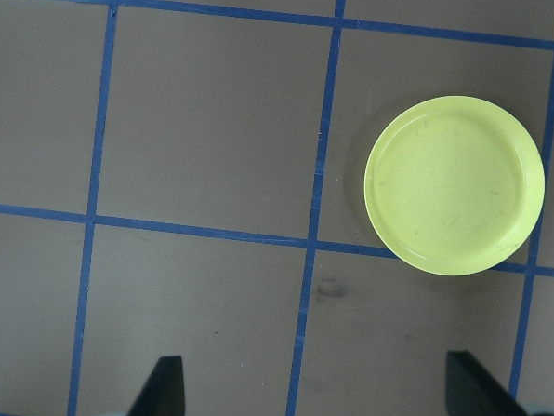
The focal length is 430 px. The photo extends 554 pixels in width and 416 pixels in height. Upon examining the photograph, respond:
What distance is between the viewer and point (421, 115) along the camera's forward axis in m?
0.45

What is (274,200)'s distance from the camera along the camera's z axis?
46.5 centimetres

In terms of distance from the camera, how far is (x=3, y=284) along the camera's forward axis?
1.580 ft

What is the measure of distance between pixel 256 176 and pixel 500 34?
298mm

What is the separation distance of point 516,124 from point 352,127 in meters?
0.17

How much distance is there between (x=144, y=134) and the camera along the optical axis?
46.6cm

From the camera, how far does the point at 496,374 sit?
1.535 feet

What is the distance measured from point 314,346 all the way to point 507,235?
9.32 inches

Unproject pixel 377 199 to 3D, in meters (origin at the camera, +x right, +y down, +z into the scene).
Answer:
(0.107, -0.009, 0.457)

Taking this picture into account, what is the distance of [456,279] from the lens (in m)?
0.46

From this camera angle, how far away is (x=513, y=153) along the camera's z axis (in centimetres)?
44.7

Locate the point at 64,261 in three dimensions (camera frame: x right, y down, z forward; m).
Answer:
(-0.235, 0.060, 0.477)

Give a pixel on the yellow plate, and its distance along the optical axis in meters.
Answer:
(454, 185), 0.455 meters

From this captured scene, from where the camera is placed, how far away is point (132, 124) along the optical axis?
0.47m

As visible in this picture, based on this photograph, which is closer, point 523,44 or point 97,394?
point 523,44

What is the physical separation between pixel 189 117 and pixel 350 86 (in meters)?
0.18

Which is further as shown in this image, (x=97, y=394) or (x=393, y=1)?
(x=97, y=394)
